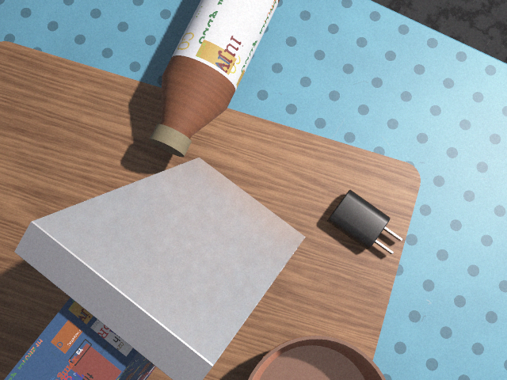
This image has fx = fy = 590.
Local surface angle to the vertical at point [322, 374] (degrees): 90 degrees
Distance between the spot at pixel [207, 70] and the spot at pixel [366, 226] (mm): 171 millimeters
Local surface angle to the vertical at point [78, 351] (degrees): 90 degrees
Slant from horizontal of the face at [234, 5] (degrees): 8 degrees
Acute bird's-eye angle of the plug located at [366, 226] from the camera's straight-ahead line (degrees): 54 degrees
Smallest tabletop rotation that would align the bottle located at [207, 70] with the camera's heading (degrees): 25 degrees
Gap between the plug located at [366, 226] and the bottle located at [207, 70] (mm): 116 millimeters
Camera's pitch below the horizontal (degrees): 80 degrees
